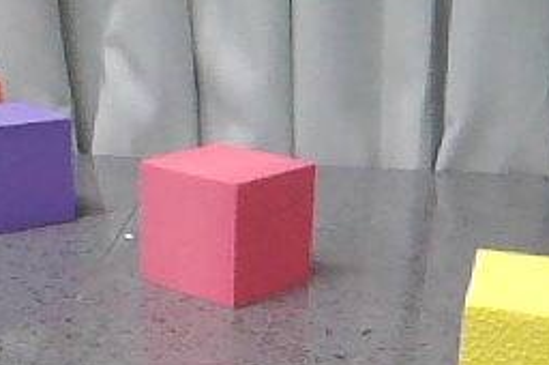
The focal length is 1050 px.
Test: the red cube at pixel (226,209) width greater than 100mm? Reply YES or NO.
NO
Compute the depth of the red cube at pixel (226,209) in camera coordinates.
Estimated at 0.476m.
